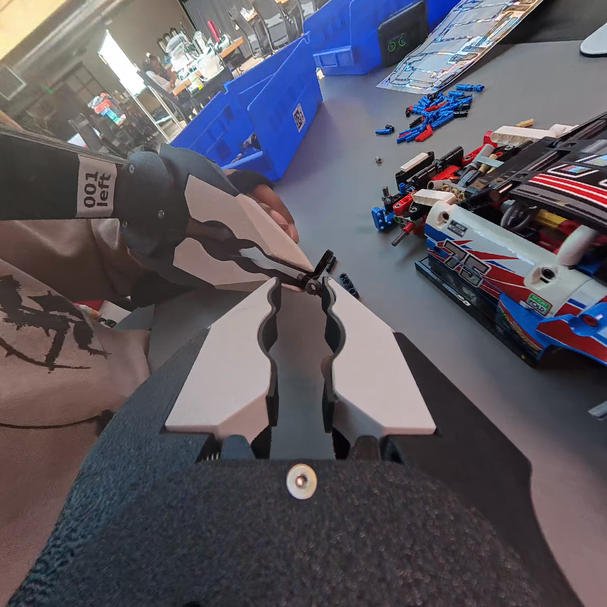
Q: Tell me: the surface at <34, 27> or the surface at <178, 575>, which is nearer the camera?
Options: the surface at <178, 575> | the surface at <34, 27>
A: the surface at <178, 575>
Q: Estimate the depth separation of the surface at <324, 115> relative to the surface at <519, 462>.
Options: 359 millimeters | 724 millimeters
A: 359 millimeters
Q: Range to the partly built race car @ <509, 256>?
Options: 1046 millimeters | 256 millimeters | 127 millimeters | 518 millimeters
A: 127 millimeters
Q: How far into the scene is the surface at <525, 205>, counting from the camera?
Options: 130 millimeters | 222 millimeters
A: 130 millimeters
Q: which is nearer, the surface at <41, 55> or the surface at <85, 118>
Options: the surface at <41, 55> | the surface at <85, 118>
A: the surface at <85, 118>
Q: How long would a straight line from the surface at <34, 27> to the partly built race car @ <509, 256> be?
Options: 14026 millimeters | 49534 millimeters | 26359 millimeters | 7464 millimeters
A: 7464 millimeters
